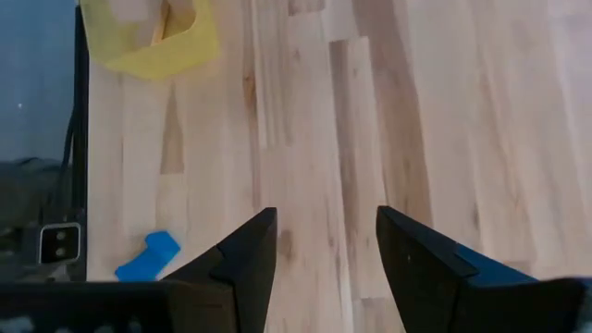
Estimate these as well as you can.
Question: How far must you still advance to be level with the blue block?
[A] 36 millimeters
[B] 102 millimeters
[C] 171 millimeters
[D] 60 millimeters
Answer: [C] 171 millimeters

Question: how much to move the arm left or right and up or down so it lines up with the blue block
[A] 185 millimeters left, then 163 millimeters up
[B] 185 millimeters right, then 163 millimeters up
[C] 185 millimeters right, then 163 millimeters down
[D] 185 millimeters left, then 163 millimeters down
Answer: [D] 185 millimeters left, then 163 millimeters down

